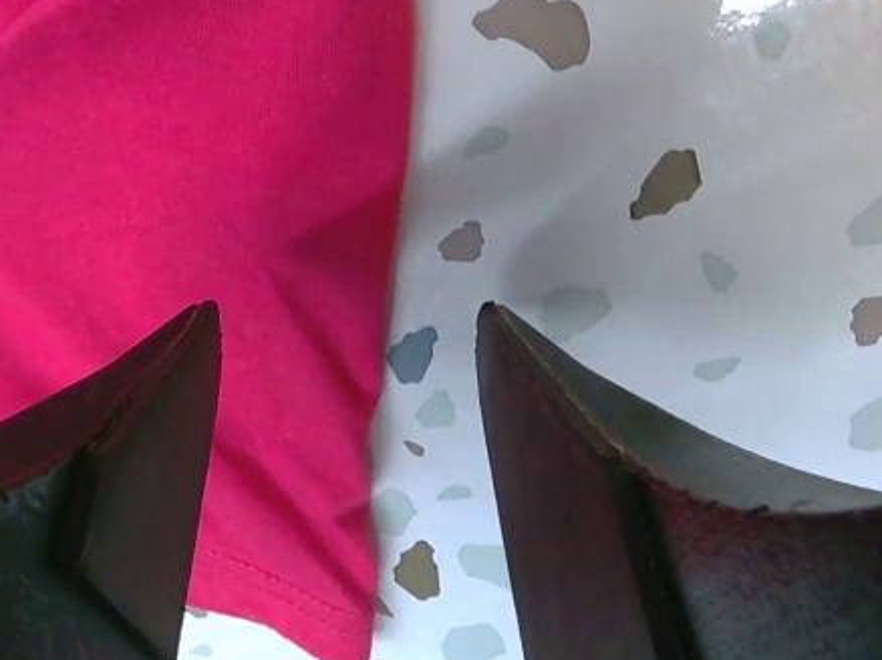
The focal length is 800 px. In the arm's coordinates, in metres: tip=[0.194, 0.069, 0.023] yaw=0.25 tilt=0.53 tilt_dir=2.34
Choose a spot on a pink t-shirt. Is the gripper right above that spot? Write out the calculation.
Pink t-shirt: at (53, 27)
Where the gripper would land: (365, 292)
Error right in the picture ~ -0.060 m
Error up in the picture ~ 0.052 m
Picture right, in the arm's axes = (cos(yaw), sin(yaw)) = (cos(0.25), sin(0.25)) = (0.969, 0.247)
Picture up, in the arm's axes = (-sin(yaw), cos(yaw)) = (-0.247, 0.969)
Move = error right * picture right + error up * picture up = -0.060 * (0.969, 0.247) + 0.052 * (-0.247, 0.969) = (-0.071, 0.036) m
Goal = tip + move = (0.194, 0.069) + (-0.071, 0.036) = (0.123, 0.105) m
Length of the move = sqrt((-0.071)**2 + 0.036**2) = 0.080 m
Lined up (within 0.02 m)? 0.080 >= 0.02, so no
